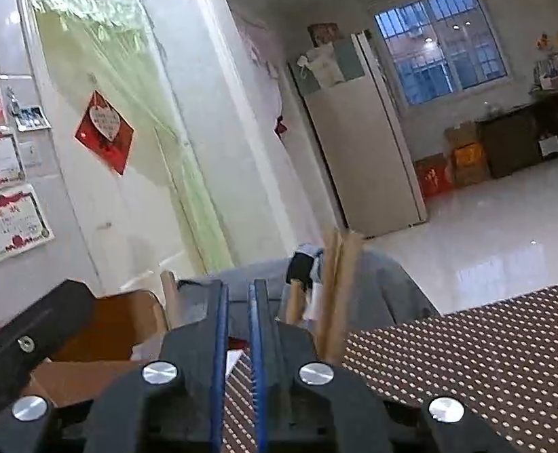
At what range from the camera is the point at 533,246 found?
7.181ft

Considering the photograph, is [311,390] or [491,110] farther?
[491,110]

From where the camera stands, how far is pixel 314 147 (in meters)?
3.576

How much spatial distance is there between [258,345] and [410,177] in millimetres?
3616

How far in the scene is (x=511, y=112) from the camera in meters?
3.718

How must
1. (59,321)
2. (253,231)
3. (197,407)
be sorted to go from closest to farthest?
(197,407) < (59,321) < (253,231)

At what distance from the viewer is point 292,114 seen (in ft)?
10.599

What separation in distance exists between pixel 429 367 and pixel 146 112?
1979 millimetres

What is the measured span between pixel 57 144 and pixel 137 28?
3.330 ft

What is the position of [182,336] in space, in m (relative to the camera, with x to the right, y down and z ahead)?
(-0.022, 0.026, 0.095)

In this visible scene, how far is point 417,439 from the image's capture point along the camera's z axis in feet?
0.231

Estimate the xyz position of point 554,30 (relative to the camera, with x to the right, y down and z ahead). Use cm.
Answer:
(311.9, -202.9, 352.5)

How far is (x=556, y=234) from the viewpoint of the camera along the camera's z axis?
2179 mm

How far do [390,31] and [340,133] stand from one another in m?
1.595

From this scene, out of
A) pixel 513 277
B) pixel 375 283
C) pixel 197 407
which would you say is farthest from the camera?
pixel 513 277

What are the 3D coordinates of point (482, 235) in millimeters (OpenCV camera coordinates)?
(1430, 89, 2703)

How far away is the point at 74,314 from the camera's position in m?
0.141

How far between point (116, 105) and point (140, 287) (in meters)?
0.914

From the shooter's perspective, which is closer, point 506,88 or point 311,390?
point 311,390

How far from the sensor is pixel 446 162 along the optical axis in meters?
4.198

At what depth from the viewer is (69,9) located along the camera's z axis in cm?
152.8

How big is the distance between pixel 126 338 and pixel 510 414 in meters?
0.788
